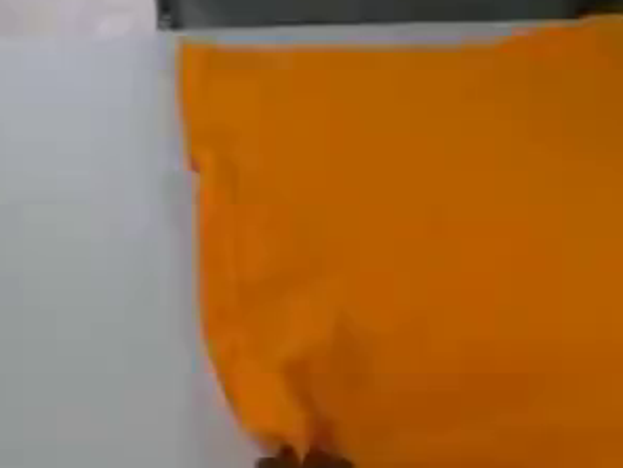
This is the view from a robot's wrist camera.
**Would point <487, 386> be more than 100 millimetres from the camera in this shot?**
Yes

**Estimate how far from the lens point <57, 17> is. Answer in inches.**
About 66 inches

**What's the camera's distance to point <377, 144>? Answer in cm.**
About 44 centimetres

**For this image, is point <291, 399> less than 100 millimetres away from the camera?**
No

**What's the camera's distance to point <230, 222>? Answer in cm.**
About 35 centimetres

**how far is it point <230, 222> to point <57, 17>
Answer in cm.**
About 152 centimetres

